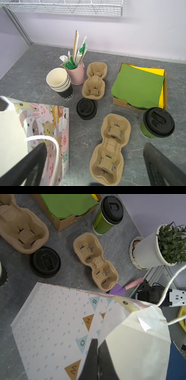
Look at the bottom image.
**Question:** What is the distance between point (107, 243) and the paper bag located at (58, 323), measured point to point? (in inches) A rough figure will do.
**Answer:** Roughly 16 in in a straight line.

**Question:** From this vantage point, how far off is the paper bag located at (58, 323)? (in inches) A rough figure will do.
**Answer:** Maybe 6 in.

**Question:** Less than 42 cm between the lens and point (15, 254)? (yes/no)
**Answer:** Yes.

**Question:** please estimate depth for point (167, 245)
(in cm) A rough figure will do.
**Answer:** I'd say 39 cm.

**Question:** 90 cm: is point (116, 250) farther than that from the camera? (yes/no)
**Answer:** No.

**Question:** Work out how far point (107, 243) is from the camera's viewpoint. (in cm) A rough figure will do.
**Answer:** Close to 47 cm.

